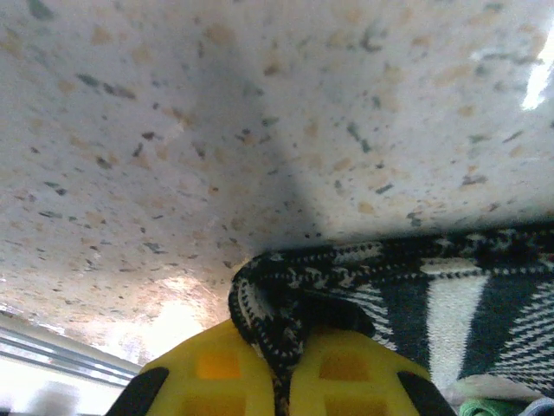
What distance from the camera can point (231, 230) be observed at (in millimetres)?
70

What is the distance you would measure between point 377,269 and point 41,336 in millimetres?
163

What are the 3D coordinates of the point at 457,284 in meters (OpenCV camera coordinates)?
(0.036, 0.015, 0.067)

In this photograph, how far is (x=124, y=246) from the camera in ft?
0.258

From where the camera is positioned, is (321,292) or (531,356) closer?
(321,292)

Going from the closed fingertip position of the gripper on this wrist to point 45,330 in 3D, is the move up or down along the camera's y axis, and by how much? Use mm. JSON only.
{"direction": "down", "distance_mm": 19}

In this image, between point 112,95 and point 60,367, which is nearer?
point 112,95

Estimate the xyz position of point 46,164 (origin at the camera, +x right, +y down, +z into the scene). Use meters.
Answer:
(-0.039, -0.007, 0.056)

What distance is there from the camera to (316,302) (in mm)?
78

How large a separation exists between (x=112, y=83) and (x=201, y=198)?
0.025 m

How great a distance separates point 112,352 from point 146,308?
0.083 metres

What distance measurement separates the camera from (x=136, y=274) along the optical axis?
0.297 feet

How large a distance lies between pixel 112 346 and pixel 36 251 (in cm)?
9.7

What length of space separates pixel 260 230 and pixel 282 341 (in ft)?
0.077

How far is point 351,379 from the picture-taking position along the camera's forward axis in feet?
0.230

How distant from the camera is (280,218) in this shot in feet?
0.216

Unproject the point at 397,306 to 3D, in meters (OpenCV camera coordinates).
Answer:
(0.028, 0.023, 0.078)

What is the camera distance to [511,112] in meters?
0.043

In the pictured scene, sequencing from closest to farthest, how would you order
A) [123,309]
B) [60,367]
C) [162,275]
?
[162,275] → [123,309] → [60,367]

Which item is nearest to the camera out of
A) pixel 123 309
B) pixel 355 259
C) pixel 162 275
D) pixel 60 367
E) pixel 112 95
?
pixel 112 95

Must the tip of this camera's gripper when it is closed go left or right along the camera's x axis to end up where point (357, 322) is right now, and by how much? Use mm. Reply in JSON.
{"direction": "right", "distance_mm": 18}

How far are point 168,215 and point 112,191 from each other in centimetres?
1.1

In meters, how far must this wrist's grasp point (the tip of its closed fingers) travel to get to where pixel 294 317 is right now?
0.021

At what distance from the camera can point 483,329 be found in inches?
3.57

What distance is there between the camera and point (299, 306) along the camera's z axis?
7.7cm

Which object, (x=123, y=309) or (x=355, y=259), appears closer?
(x=355, y=259)

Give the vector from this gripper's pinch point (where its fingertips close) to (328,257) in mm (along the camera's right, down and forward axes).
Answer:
(10, -24, -21)
